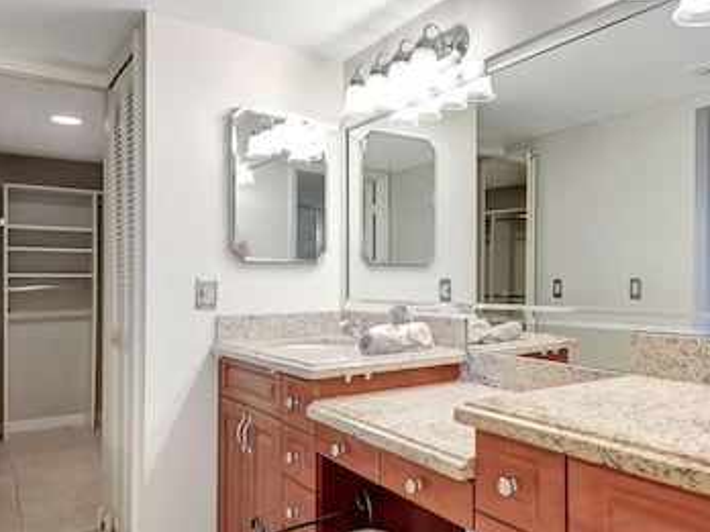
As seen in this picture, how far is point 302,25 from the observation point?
2447 millimetres

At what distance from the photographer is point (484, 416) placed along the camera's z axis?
110cm

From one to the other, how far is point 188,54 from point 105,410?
1.80m

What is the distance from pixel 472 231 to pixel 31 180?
4.17 metres

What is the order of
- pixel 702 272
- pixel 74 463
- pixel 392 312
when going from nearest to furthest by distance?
pixel 702 272, pixel 392 312, pixel 74 463

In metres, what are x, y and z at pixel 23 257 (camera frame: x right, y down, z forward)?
(-2.47, -0.06, 5.09)

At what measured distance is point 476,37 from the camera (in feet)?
6.70

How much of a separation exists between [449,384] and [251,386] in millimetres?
716

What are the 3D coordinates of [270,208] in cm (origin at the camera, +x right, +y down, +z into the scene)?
(-34, -24, 267)

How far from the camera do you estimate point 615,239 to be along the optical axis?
1.63m

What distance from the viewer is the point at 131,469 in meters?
2.59

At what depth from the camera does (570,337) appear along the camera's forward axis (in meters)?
1.74

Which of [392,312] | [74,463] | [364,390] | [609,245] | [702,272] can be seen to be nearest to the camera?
[702,272]

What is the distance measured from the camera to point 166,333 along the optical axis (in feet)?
8.05

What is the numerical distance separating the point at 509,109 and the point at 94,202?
409 cm

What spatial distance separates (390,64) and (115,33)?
116cm

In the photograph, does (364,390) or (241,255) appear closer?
(364,390)

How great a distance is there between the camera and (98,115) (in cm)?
387

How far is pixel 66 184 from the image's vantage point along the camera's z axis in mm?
5222

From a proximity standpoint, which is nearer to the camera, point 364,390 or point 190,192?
point 364,390

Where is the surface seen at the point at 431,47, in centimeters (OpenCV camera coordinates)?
(29, -79, 216)

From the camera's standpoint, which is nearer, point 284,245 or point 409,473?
point 409,473

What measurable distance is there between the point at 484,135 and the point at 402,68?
434 millimetres
